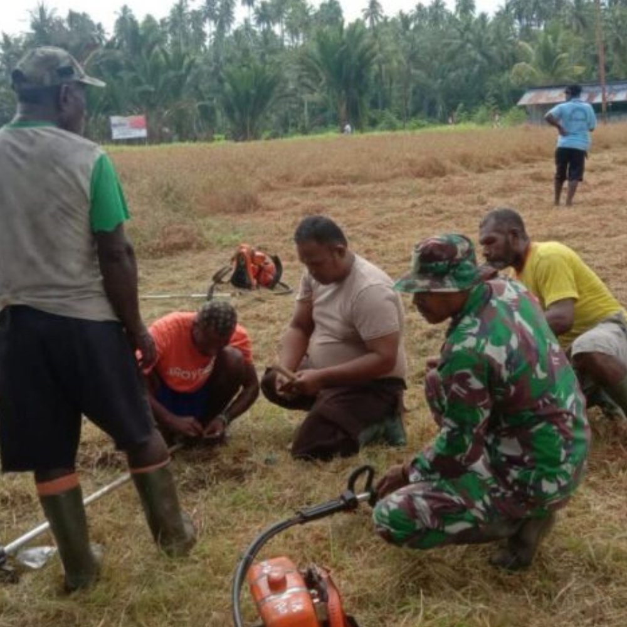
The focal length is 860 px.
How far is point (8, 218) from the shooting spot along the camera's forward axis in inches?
95.5

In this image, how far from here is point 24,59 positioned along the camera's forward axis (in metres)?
2.46

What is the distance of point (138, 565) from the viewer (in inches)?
109

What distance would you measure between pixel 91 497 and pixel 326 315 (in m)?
1.26

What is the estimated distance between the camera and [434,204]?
11406 mm

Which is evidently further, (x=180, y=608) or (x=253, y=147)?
(x=253, y=147)

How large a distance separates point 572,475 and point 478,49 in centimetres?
5610

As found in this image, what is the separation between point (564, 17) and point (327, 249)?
65.5m

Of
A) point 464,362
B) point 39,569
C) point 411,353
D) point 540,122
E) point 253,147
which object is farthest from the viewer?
point 540,122

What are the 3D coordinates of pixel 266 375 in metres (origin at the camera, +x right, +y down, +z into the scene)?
(-0.22, 0.29, 3.96)

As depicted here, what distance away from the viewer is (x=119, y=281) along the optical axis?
2521 mm

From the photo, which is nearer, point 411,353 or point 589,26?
point 411,353

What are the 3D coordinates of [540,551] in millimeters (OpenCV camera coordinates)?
(727, 763, 2752)

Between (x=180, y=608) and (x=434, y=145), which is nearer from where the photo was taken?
(x=180, y=608)

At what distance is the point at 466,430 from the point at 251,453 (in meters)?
1.56

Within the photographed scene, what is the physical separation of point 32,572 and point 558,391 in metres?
1.76

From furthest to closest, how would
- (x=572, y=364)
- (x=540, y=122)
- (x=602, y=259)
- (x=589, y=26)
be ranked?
1. (x=589, y=26)
2. (x=540, y=122)
3. (x=602, y=259)
4. (x=572, y=364)

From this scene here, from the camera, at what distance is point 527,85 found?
48344 mm

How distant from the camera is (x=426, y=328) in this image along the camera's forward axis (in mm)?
5617

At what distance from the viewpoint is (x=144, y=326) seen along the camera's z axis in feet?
8.87

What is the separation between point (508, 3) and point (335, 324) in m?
81.0

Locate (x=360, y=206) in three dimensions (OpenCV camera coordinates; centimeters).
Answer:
(66, -151, 1209)

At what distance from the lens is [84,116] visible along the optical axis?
259 centimetres
